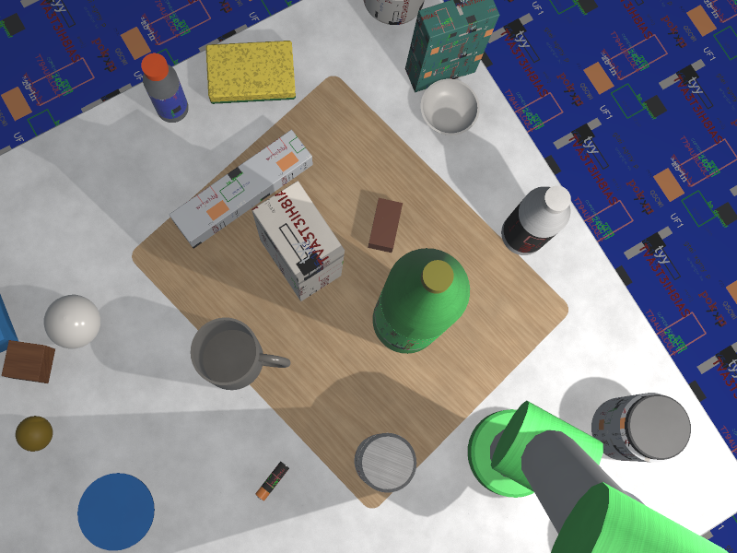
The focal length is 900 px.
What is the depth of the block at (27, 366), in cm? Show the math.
True span ~ 4.5 cm
Edges: (25, 380), (31, 343)
Span in pixels = sqrt((31 - 25)**2 + (380 - 343)**2) = 37 px
Depth = focal length * true span / span in pixels = 900 * 4.5 / 37 = 109.5 cm
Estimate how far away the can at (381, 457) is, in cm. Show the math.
True span ~ 6.9 cm
Edges: (364, 440), (407, 483)
Span in pixels = sqrt((407 - 364)**2 + (483 - 440)**2) = 61 px
Depth = focal length * true span / span in pixels = 900 * 6.9 / 61 = 101.8 cm
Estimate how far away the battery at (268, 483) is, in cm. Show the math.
True span ~ 5.1 cm
Edges: (258, 498), (284, 464)
Span in pixels = sqrt((284 - 258)**2 + (498 - 464)**2) = 43 px
Depth = focal length * true span / span in pixels = 900 * 5.1 / 43 = 106.7 cm
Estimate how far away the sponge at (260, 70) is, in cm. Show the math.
True span ~ 11.3 cm
Edges: (208, 74), (293, 69)
Span in pixels = sqrt((293 - 208)**2 + (74 - 69)**2) = 85 px
Depth = focal length * true span / span in pixels = 900 * 11.3 / 85 = 119.6 cm
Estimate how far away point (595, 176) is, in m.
2.16
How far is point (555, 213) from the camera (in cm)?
102.7
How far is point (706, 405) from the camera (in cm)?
206.9
